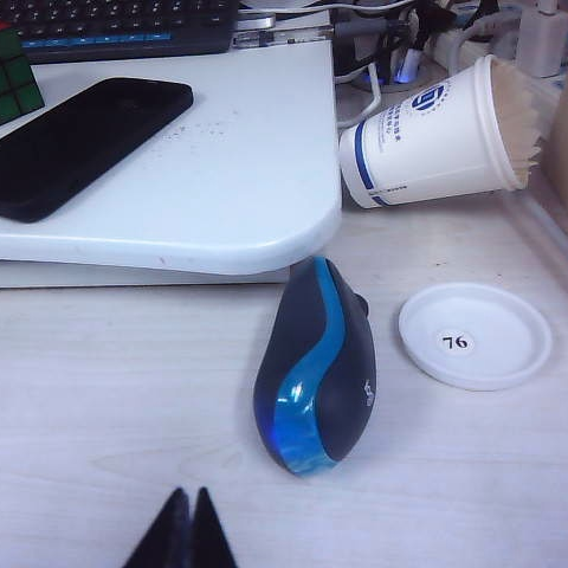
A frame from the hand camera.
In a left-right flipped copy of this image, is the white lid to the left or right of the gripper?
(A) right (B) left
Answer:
B
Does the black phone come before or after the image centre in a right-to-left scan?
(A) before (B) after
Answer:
B
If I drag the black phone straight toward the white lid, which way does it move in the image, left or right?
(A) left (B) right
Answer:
B
